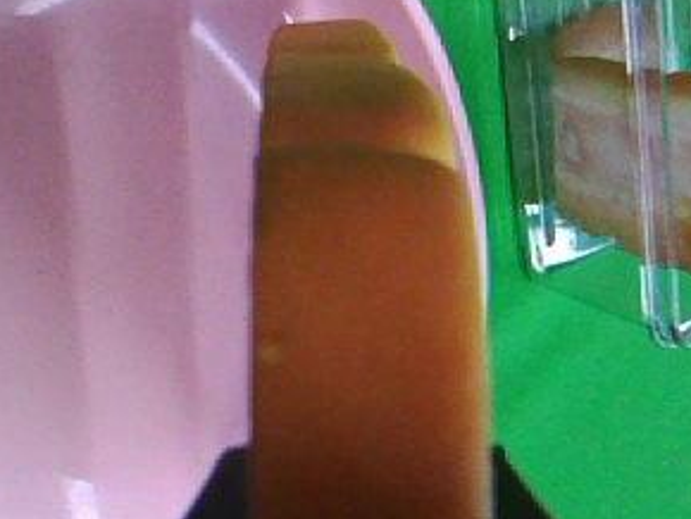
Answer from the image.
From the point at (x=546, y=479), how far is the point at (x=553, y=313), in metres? 0.047
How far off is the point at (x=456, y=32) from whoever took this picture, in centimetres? 27.7
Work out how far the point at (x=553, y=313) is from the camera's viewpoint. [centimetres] 31.5
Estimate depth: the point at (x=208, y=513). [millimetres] 101
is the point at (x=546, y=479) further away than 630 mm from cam no
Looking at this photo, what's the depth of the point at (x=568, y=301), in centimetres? 31.9
